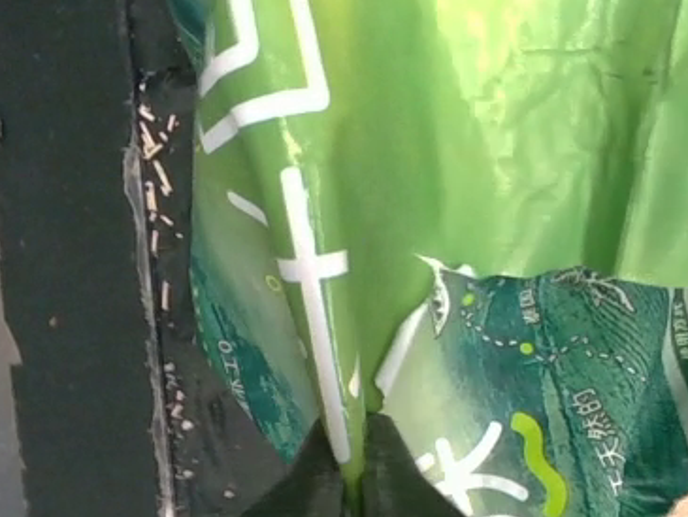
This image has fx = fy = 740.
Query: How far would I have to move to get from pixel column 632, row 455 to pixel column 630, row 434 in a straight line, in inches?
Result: approximately 0.2 inches
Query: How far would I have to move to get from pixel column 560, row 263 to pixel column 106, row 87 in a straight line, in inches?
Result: approximately 7.6 inches
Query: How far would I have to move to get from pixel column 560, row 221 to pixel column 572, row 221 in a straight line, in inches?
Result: approximately 0.1 inches
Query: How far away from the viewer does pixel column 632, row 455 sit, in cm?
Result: approximately 15.5 centimeters
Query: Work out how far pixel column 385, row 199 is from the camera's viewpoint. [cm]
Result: approximately 13.6 centimeters
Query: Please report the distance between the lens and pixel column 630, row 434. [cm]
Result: approximately 15.5 centimeters
